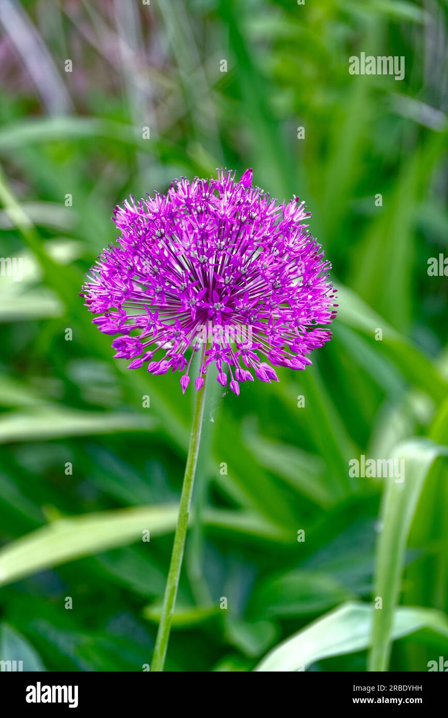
<question>How far does the flower stem near (179, 535) lie from the point of view of this shot?
A. 131.8 centimetres
B. 40.6 centimetres
C. 22.5 centimetres
D. 73.1 centimetres</question>
<answer>B</answer>
<question>Give me the width of the flower stem near (179, 535), please.</question>
<answer>0.4 centimetres.</answer>
